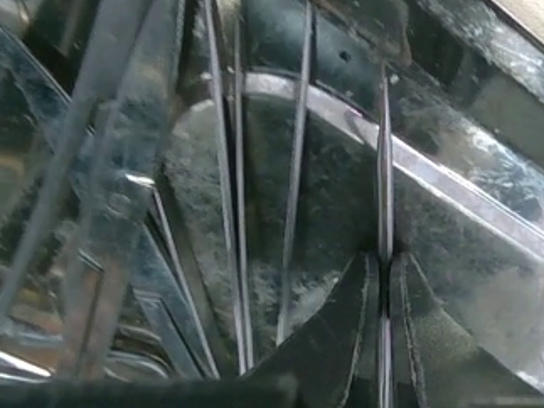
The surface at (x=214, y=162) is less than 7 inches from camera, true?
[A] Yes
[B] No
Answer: [A] Yes
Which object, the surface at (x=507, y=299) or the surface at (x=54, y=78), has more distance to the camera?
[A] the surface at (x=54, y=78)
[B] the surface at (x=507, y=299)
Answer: [B] the surface at (x=507, y=299)
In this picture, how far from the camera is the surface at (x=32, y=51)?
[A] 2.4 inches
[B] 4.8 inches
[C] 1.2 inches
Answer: [B] 4.8 inches
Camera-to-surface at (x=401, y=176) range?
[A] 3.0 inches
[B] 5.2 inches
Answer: [B] 5.2 inches
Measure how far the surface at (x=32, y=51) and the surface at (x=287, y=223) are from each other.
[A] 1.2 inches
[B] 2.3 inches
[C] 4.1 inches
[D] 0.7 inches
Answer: [B] 2.3 inches
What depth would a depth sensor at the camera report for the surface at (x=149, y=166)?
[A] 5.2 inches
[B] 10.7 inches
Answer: [A] 5.2 inches
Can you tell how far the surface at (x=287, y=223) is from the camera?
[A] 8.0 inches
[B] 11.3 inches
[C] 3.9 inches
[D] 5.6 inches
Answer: [D] 5.6 inches
